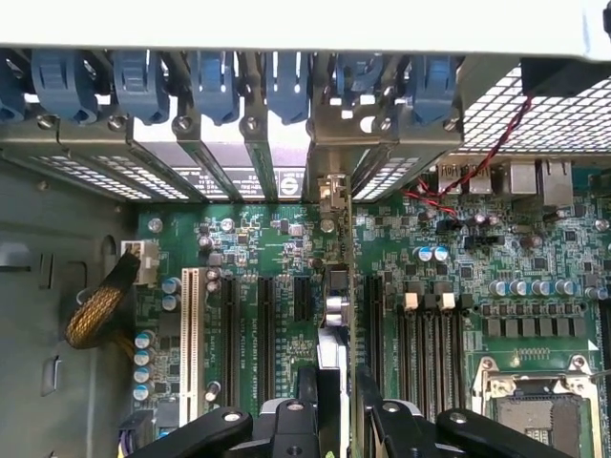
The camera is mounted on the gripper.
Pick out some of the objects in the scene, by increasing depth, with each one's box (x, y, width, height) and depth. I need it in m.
- blue plastic latch: [113, 51, 57, 74], 0.096 m
- blue plastic latch: [32, 50, 66, 74], 0.097 m
- blue plastic latch: [265, 52, 44, 73], 0.098 m
- blue plastic latch: [188, 52, 52, 73], 0.099 m
- blue plastic latch: [410, 55, 47, 70], 0.099 m
- blue plastic latch: [335, 53, 49, 52], 0.101 m
- red wire: [404, 95, 129, 123], 0.118 m
- braided power cable: [65, 251, 75, 98], 0.146 m
- green motherboard: [135, 190, 476, 268], 0.222 m

